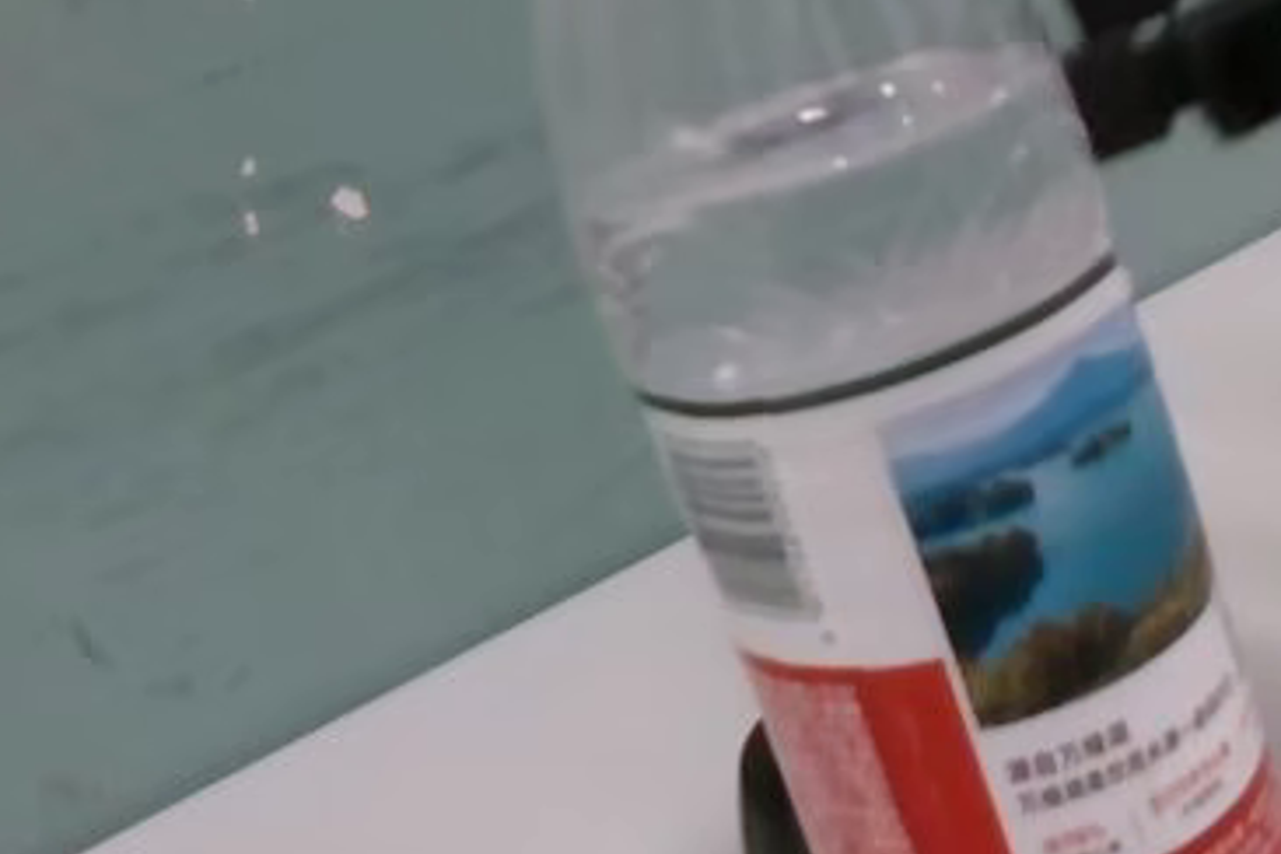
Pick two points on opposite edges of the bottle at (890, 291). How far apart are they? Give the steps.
Actual size: about 5.9 cm
Edges: (629, 371), (1105, 227)
Size in pixels = sqrt((1105 - 629)^2 + (371 - 227)^2) = 497 px
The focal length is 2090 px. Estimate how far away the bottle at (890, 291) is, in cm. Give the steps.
Distance = focal length * actual size / size in pixels = 2090 * 5.9 / 497 = 24.8 cm
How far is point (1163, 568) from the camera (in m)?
0.255
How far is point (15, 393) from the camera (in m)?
0.509
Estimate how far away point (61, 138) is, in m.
0.505
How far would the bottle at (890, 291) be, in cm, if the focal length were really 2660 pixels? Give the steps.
Distance = focal length * actual size / size in pixels = 2660 * 5.9 / 497 = 31.6 cm
